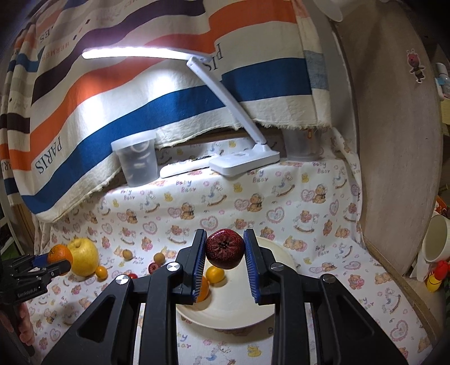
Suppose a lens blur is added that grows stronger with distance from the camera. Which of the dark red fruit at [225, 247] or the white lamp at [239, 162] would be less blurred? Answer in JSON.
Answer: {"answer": "the dark red fruit"}
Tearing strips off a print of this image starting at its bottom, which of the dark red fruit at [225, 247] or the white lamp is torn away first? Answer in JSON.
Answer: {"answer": "the dark red fruit"}
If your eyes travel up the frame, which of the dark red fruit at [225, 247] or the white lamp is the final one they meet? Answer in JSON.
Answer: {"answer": "the white lamp"}
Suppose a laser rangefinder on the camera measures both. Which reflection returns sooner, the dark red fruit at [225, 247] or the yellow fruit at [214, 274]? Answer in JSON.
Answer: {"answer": "the dark red fruit"}
